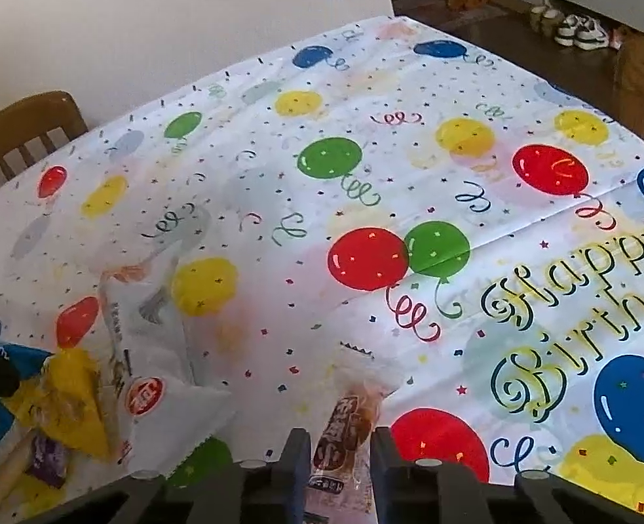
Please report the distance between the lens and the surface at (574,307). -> It's about 199 millimeters away.
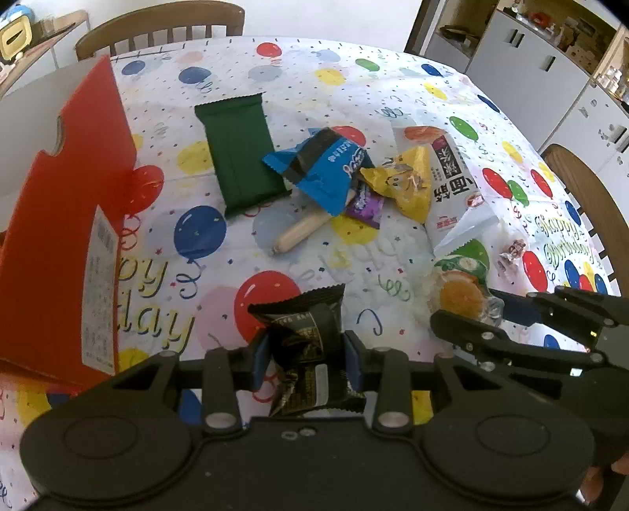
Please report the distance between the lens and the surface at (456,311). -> It's about 164 millimeters away.
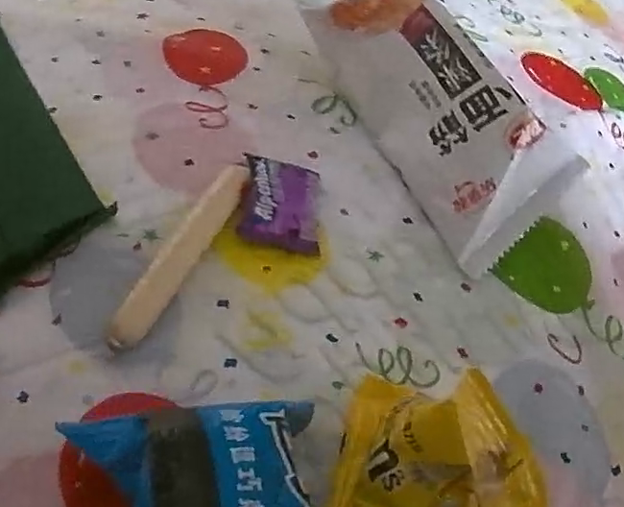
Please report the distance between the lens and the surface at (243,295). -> It's about 219 millimeters away.
